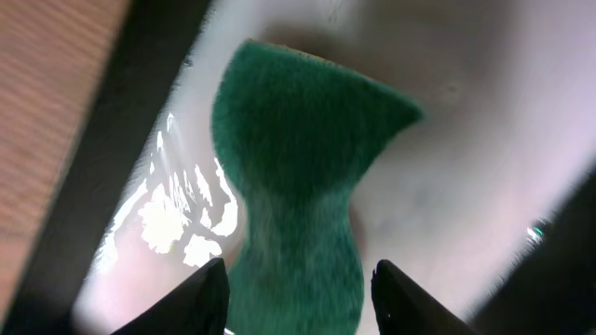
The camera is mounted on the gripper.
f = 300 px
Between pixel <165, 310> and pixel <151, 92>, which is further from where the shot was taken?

pixel <151, 92>

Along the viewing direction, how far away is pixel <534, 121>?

12.4 cm

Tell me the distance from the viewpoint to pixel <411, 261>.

14.1 cm

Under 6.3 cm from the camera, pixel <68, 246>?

nope

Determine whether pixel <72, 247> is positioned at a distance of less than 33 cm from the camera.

yep

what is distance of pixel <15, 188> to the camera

13.6 cm

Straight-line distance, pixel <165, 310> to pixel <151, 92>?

9.2 cm

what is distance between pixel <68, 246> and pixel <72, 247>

0.2 cm

